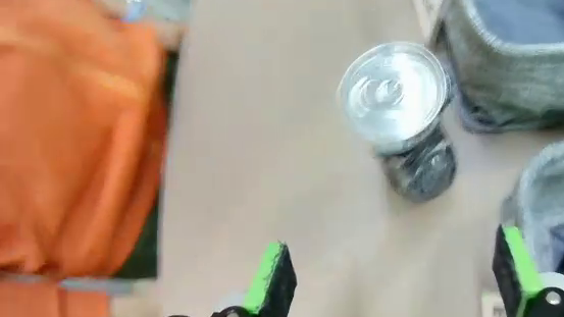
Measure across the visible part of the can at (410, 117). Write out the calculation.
Real size ≈ 4.8 cm
Edge pixels: (370, 145), (450, 90)
Size in the image = sqrt((450 - 370)^2 + (145 - 90)^2) = 97 px
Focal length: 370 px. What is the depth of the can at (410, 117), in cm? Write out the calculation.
Distance = focal length * real size / size in the image = 370 * 4.8 / 97 = 18.3 cm
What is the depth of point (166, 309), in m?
0.33
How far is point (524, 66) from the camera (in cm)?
19.0
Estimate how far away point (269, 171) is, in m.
0.34
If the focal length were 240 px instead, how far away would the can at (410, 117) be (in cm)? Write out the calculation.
Distance = focal length * real size / size in the image = 240 * 4.8 / 97 = 11.9 cm
